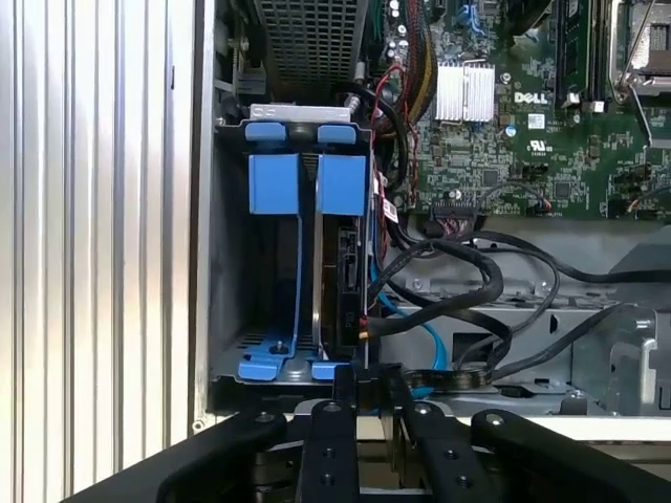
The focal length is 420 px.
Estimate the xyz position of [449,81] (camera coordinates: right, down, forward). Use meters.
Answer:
(0.087, -0.134, 0.314)

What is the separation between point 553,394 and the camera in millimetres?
233

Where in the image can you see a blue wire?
[439, 352]

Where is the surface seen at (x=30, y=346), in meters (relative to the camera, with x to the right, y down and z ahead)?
(-0.240, 0.071, 0.325)

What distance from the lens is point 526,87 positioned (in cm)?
32.2

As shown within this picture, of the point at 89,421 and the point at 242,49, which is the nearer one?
the point at 242,49

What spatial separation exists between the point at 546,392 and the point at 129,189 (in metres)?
0.33

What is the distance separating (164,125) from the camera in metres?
0.33

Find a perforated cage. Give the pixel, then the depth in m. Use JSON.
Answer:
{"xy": [308, 42], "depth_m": 0.226}

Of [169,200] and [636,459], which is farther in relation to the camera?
[169,200]

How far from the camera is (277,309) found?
12.68 inches

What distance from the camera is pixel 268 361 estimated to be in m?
0.19

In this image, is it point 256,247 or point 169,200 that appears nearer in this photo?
point 256,247

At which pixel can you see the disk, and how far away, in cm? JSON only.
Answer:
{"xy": [342, 279], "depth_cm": 18.8}

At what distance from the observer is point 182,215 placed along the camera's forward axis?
0.33 meters

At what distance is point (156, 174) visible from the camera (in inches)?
13.07

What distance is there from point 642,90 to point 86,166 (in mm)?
439

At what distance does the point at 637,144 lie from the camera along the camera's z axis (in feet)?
1.07

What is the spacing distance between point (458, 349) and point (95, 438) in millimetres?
289

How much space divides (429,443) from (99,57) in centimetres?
37.3
